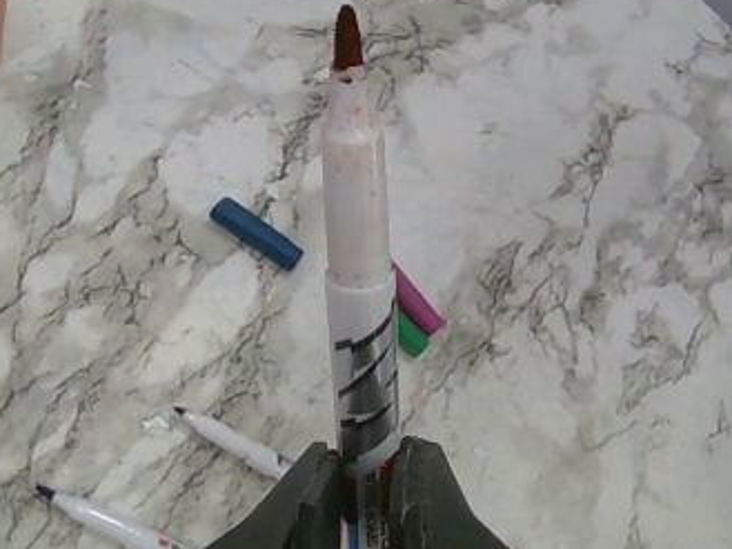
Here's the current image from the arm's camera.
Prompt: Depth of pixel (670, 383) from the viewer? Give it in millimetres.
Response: 447

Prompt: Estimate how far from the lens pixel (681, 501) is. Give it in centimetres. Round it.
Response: 42

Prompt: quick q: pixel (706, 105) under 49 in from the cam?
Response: yes

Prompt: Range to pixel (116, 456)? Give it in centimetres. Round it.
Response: 32

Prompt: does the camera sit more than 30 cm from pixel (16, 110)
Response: yes

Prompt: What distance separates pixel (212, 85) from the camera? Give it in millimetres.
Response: 410

